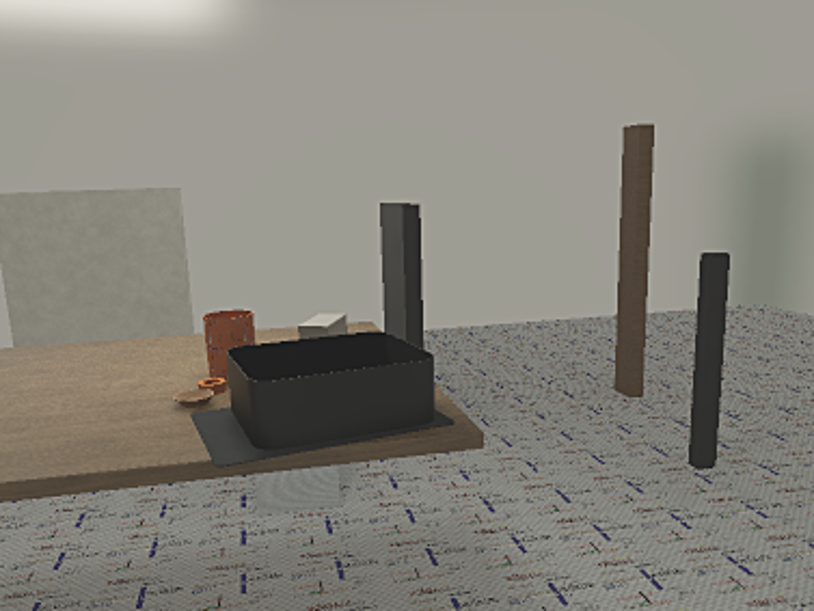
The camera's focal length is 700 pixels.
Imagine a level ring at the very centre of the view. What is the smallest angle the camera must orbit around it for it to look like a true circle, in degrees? 81
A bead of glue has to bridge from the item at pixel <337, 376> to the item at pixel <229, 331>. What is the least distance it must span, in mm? 160
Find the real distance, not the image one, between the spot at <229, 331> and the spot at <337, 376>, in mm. 418
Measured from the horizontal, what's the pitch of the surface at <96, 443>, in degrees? 0
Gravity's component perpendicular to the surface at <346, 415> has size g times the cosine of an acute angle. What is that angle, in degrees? 90
